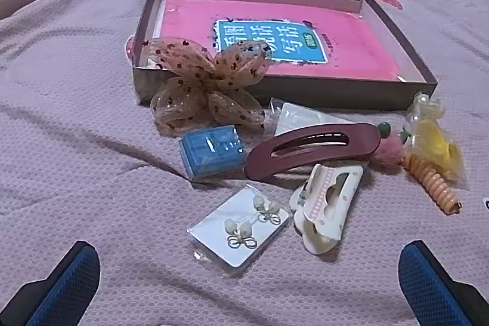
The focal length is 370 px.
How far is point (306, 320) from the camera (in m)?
0.207
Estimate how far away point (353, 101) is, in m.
0.344
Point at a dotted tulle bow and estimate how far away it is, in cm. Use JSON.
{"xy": [209, 85], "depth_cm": 28.6}
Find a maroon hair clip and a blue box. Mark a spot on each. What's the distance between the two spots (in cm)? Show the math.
Maroon hair clip: at (310, 142), depth: about 28.2 cm
Blue box: at (212, 154), depth: about 26.3 cm
Difference in the image plane: about 7.5 cm
Depth difference = 28.2 - 26.3 = 1.9 cm
Total distance = sqrt(difference in the image plane^2 + depth difference^2) = sqrt(7.5^2 + 1.9^2) = 7.7 cm
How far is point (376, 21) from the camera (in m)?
0.467
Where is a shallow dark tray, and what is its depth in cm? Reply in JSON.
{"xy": [418, 67], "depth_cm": 37.7}
